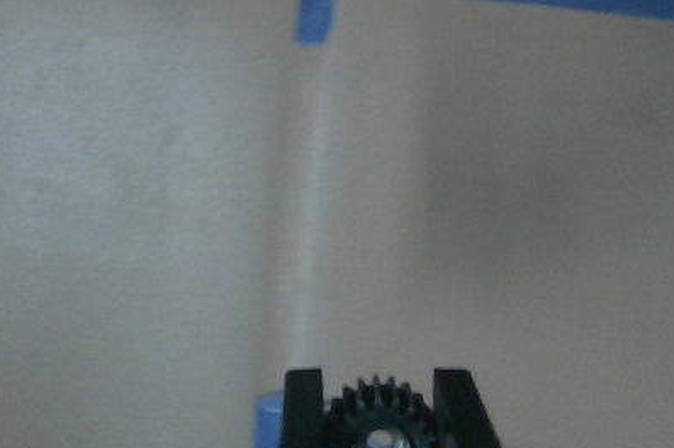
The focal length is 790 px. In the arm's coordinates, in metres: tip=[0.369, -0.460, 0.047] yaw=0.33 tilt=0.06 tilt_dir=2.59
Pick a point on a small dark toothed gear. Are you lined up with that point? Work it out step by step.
Small dark toothed gear: pixel (381, 426)
Where the gripper would land: (377, 418)
Offset right in the picture: about 0.000 m
Offset up in the picture: about 0.007 m
Picture right, in the arm's axes = (cos(yaw), sin(yaw)) = (cos(0.33), sin(0.33)) = (0.946, 0.324)
Picture up, in the arm's axes = (-sin(yaw), cos(yaw)) = (-0.324, 0.946)
Move = offset right * picture right + offset up * picture up = 0.000 * (0.946, 0.324) + 0.007 * (-0.324, 0.946) = (-0.002, 0.007) m
Goal = tip + move = (0.369, -0.460) + (-0.002, 0.007) = (0.367, -0.453) m
Distance to move = sqrt((-0.002)^2 + 0.007^2) = 0.007 m
Lined up (within 0.02 m)? 0.007 < 0.02, so yes
